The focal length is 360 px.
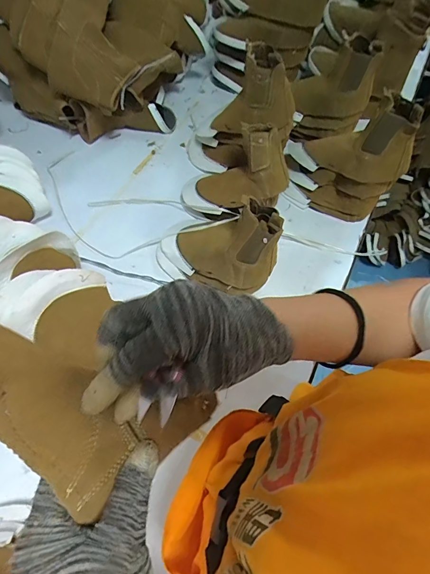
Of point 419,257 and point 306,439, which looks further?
point 419,257

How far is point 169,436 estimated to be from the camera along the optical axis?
0.874 feet

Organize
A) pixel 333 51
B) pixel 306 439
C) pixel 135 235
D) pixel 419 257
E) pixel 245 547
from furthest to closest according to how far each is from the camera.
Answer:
pixel 419 257, pixel 333 51, pixel 135 235, pixel 306 439, pixel 245 547

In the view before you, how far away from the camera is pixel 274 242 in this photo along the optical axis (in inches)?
25.41

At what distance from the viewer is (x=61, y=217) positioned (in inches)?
33.87

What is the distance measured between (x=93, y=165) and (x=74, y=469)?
1.002m

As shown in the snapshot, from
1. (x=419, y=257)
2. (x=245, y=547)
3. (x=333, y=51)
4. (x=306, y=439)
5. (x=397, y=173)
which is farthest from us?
(x=419, y=257)

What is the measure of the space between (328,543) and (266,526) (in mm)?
61

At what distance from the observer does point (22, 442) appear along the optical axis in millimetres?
208

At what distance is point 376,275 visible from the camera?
178.7 cm

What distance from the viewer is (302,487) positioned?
0.255 meters

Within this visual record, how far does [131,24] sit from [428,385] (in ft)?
3.515

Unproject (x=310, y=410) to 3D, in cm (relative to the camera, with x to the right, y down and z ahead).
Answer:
(8.0, 10.4, 30.0)

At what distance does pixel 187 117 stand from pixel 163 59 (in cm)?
16.4

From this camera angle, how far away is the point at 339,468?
23.8 cm

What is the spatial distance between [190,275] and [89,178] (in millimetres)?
555

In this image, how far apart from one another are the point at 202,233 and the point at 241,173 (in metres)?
0.164

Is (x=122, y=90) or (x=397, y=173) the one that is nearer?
(x=397, y=173)

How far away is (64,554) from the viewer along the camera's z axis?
7.74 inches

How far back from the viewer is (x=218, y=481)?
15.29 inches

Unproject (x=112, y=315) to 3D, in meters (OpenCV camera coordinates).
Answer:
(-0.067, 0.019, 0.234)

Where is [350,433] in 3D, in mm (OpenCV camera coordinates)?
(94, 102, 248)

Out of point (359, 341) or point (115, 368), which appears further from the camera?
point (359, 341)
